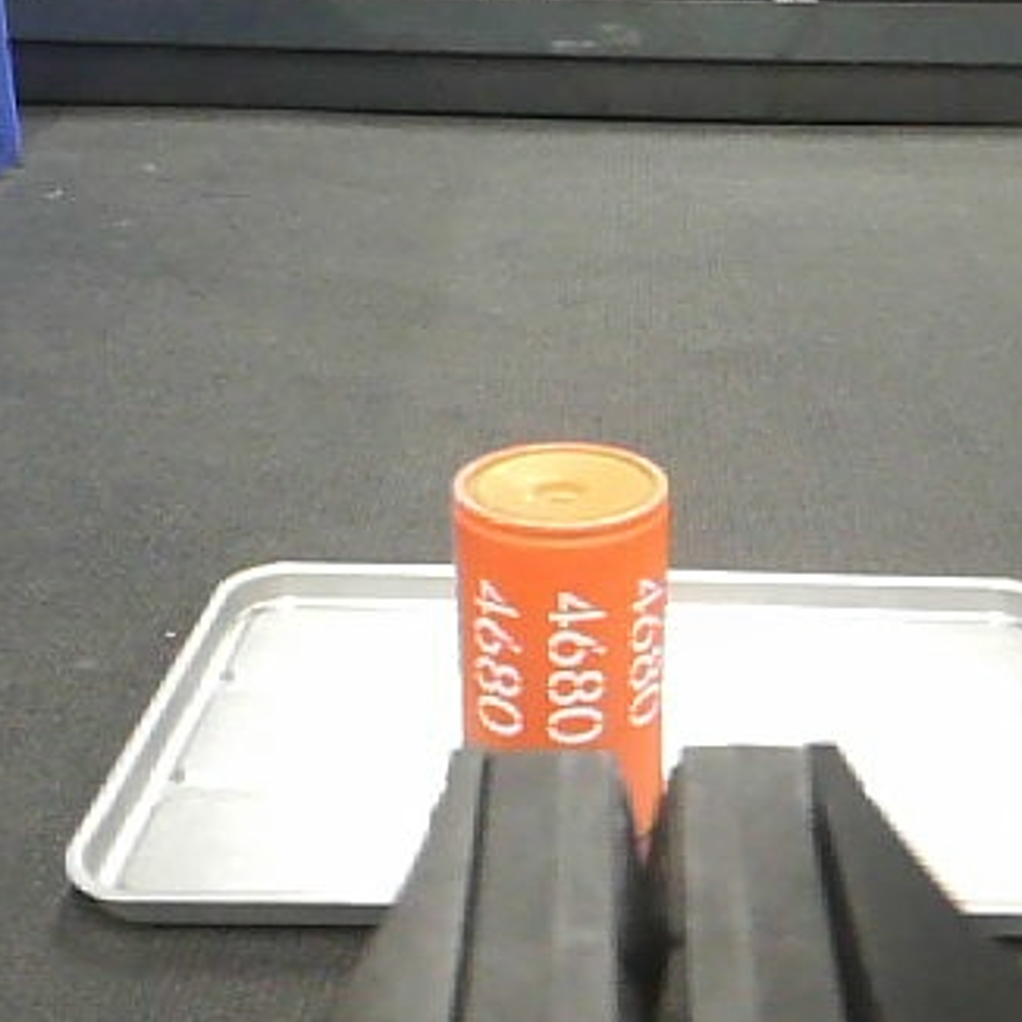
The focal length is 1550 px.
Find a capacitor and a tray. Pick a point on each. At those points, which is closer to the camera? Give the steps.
Capacitor: at (559, 609), depth ≈ 28.3 cm
Tray: at (879, 732), depth ≈ 38.1 cm
Compare the depths: 28.3 < 38.1
Closer: capacitor
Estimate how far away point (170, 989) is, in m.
0.300
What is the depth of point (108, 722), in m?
0.383
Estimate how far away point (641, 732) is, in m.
0.306
